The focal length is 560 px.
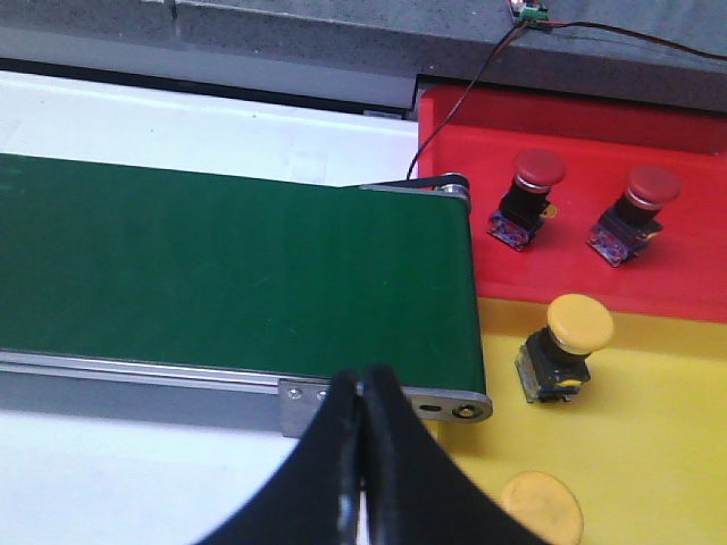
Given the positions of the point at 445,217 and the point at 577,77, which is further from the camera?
the point at 577,77

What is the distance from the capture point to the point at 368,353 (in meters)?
0.306

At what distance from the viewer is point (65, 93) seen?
54.7 cm

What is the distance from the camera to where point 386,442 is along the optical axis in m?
0.084

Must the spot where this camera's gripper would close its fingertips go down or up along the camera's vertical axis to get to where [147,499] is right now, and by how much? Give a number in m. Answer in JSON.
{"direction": "down", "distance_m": 0.101}

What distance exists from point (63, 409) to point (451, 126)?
16.19 inches

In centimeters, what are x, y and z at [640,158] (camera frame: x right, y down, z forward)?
(27.2, -9.8, 54.9)

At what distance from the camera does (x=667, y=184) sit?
40.4 centimetres

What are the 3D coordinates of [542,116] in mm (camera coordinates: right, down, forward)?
(176, -138, 544)

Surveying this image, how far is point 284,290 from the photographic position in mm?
328

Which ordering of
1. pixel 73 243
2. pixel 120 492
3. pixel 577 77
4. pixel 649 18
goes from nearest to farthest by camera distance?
pixel 120 492
pixel 73 243
pixel 577 77
pixel 649 18

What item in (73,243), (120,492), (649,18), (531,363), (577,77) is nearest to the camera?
(120,492)

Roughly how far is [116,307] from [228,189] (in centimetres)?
10.9

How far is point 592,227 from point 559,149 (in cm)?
12.4

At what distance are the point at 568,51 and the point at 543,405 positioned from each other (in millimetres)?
305

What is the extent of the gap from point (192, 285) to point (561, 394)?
23.7cm

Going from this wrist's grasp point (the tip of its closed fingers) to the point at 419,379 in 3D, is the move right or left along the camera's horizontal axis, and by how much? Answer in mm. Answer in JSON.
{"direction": "right", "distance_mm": 29}

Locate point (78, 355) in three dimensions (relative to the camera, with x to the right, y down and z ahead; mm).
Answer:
(-145, 50, 290)

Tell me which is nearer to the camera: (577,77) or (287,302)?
(287,302)

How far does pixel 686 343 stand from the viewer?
39.4 cm

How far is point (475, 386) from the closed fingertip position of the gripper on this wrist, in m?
0.193

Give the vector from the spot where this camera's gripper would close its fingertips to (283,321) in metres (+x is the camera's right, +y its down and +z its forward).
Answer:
(-0.046, 0.003, 0.197)

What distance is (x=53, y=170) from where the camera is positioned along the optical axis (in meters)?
0.373

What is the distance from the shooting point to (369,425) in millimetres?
89

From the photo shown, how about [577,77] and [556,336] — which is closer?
[556,336]

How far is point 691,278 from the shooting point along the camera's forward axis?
17.75 inches

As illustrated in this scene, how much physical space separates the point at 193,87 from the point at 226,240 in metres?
0.279
